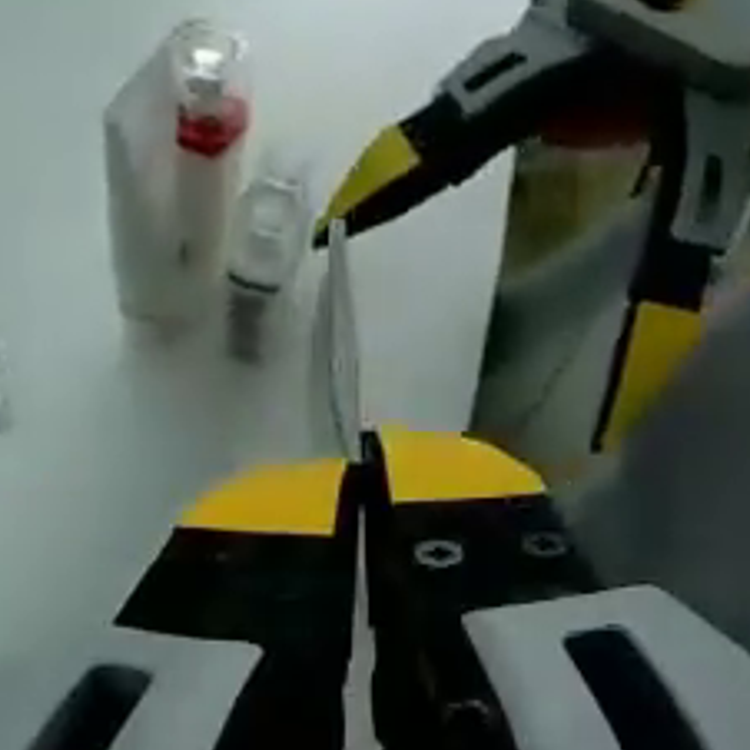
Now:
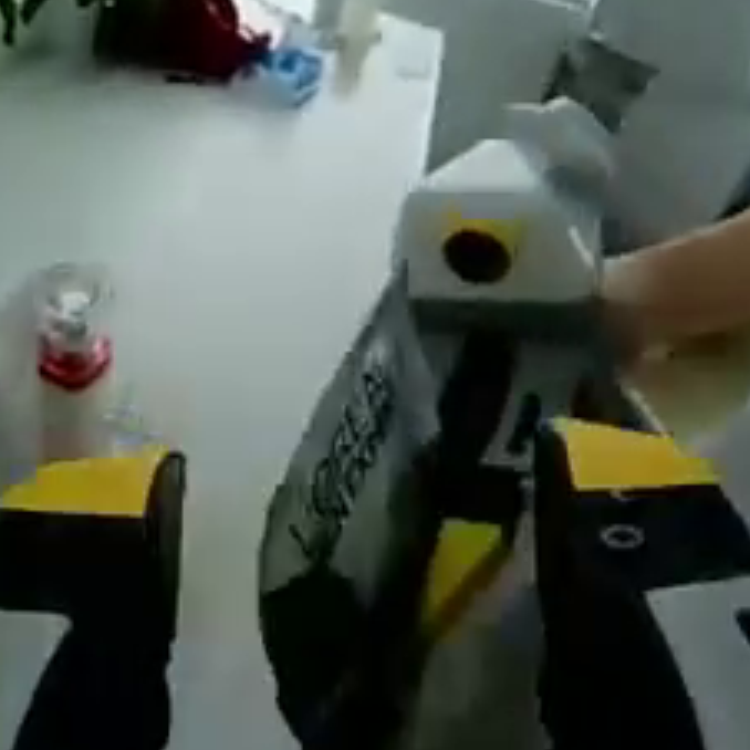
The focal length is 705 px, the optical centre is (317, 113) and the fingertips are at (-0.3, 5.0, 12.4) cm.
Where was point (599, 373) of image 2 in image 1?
out of view
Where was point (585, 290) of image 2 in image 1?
out of view
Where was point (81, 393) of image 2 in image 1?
[220, 158]
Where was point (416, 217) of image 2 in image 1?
out of view
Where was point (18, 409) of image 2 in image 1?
[157, 184]
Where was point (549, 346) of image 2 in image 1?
[711, 101]
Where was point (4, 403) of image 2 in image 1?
[144, 177]
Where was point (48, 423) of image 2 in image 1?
[188, 195]
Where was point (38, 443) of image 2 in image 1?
[177, 218]
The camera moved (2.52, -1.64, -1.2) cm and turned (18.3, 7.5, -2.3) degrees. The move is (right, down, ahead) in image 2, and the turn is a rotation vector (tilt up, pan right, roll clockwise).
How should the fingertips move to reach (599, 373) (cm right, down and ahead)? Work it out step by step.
In image 1: out of view, so can't triangulate
Depth by eye: about 23.8 cm
Right of the camera: about 10.6 cm
Down from the camera: about 9.8 cm
Offset = (right, down, depth) - fingertips = (10.6, 9.8, 23.8) - (-0.3, 5.0, 12.4) = (10.9, 4.8, 11.4) cm
Between the fingers? no
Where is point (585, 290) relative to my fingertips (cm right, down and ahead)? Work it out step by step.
In image 1: out of view, so can't triangulate
Depth by eye: about 23.7 cm
Right of the camera: about 9.7 cm
Down from the camera: about 6.4 cm
Offset = (right, down, depth) - fingertips = (9.7, 6.4, 23.7) - (-0.3, 5.0, 12.4) = (10.0, 1.4, 11.3) cm
Between the fingers? no
